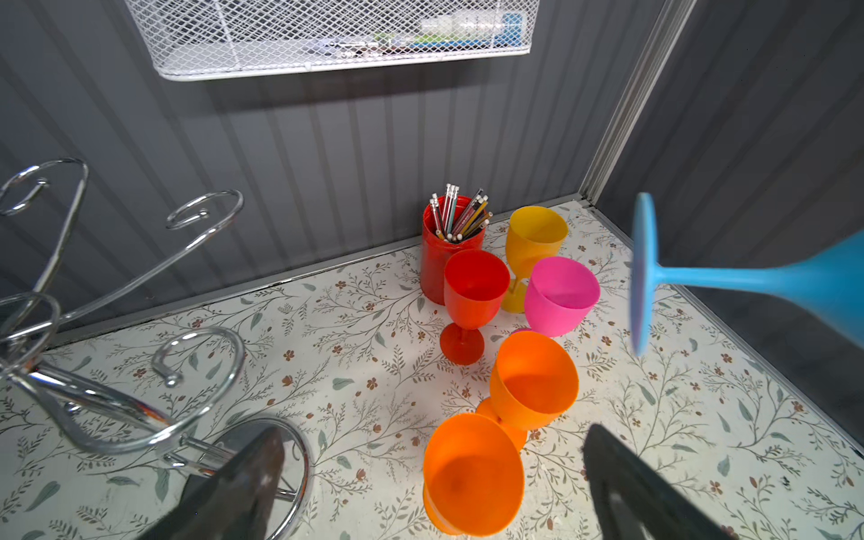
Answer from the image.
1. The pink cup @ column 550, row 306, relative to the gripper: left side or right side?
Right
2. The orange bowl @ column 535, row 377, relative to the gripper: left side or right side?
Right
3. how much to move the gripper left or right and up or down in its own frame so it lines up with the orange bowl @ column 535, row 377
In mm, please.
129 mm right; 187 mm down
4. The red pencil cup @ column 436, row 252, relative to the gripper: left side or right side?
Right
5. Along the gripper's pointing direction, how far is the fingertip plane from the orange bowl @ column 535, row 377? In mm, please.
213 mm
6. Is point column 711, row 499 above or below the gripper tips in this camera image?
Below
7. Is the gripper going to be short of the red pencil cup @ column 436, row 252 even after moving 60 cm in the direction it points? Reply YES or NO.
NO
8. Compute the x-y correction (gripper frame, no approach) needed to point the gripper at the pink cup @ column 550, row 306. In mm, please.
146 mm right; 113 mm down
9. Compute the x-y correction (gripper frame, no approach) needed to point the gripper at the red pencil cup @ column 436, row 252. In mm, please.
12 mm right; 96 mm down
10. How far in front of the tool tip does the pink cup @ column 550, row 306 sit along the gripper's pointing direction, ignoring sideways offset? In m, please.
0.246 m
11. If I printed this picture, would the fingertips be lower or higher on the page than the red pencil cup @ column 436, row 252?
Lower
